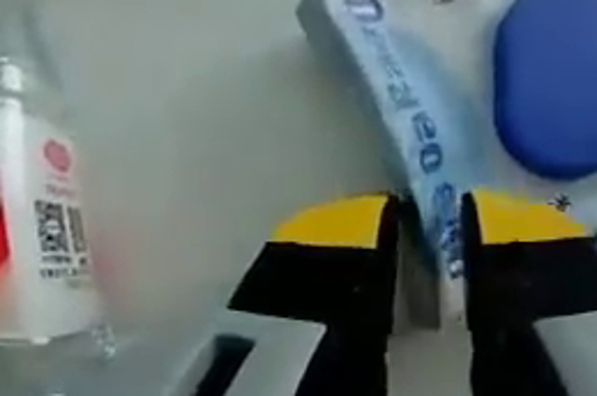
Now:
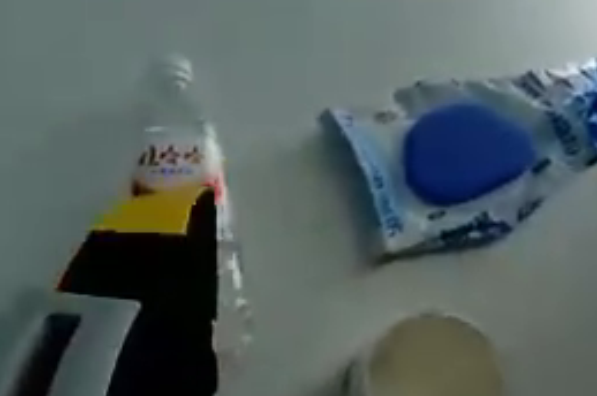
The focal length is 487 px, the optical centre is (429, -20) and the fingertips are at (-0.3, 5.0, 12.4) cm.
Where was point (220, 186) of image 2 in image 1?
[26, 197]
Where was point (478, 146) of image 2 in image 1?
out of view
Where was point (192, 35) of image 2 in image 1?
out of view
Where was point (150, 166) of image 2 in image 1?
out of view
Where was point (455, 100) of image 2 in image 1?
out of view
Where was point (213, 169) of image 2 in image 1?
[8, 175]
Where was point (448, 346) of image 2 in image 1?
out of view
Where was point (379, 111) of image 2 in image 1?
out of view
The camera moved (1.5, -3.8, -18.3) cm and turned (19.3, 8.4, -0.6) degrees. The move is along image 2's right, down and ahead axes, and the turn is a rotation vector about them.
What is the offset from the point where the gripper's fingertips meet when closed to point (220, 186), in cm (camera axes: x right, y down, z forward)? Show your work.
In image 1: (26, 197)
Lens distortion: too large to triangulate
Depth by eye: about 21.3 cm
Right of the camera: about -10.5 cm
Down from the camera: about 10.4 cm
From the fingertips = (right, down, depth) - fingertips = (-10.5, 10.4, 21.3) - (-0.3, 5.0, 12.4) = (-10.2, 5.4, 8.9) cm
Between the fingers? no
